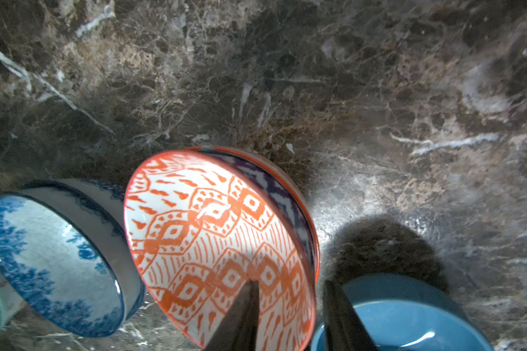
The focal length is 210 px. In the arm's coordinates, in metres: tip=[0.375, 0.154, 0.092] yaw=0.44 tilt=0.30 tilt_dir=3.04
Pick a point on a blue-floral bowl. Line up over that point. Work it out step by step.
Blue-floral bowl: at (61, 255)
Spot straight below the gripper: (314, 205)
Offset right in the picture ≈ -0.213 m
Offset up in the picture ≈ -0.048 m
Picture right, in the arm's axes = (cos(yaw), sin(yaw)) = (cos(0.44), sin(0.44)) = (0.905, 0.426)
Picture up, in the arm's axes = (-sin(yaw), cos(yaw)) = (-0.426, 0.905)
Move = offset right × picture right + offset up × picture up = -0.213 × (0.905, 0.426) + (-0.048) × (-0.426, 0.905) = (-0.172, -0.134) m
Target = tip + move = (0.375, 0.154) + (-0.172, -0.134) = (0.203, 0.020) m
Distance to move = √((-0.172)² + (-0.134)²) = 0.218 m
Lined up already (within 0.02 m)? 0.218 ≥ 0.02, so no
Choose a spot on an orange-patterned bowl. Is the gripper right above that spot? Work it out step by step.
Orange-patterned bowl: at (211, 236)
Spot straight below the gripper: (314, 205)
Offset right in the picture ≈ -0.058 m
Offset up in the picture ≈ -0.001 m
Picture right, in the arm's axes = (cos(yaw), sin(yaw)) = (cos(0.44), sin(0.44)) = (0.905, 0.426)
Picture up, in the arm's axes = (-sin(yaw), cos(yaw)) = (-0.426, 0.905)
Move = offset right × picture right + offset up × picture up = -0.058 × (0.905, 0.426) + (-0.001) × (-0.426, 0.905) = (-0.052, -0.026) m
Target = tip + move = (0.375, 0.154) + (-0.052, -0.026) = (0.323, 0.128) m
Distance to move = √((-0.052)² + (-0.026)²) = 0.058 m
Lined up (within 0.02 m)? 0.058 ≥ 0.02, so no
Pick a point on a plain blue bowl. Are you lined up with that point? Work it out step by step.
Plain blue bowl: at (410, 317)
Spot straight below the gripper: (314, 205)
Offset right in the picture ≈ 0.085 m
Offset up in the picture ≈ -0.085 m
Picture right, in the arm's axes = (cos(yaw), sin(yaw)) = (cos(0.44), sin(0.44)) = (0.905, 0.426)
Picture up, in the arm's axes = (-sin(yaw), cos(yaw)) = (-0.426, 0.905)
Move = offset right × picture right + offset up × picture up = 0.085 × (0.905, 0.426) + (-0.085) × (-0.426, 0.905) = (0.113, -0.041) m
Target = tip + move = (0.375, 0.154) + (0.113, -0.041) = (0.488, 0.113) m
Distance to move = √(0.113² + (-0.041)²) = 0.120 m
Lined up (within 0.02 m)? 0.120 ≥ 0.02, so no
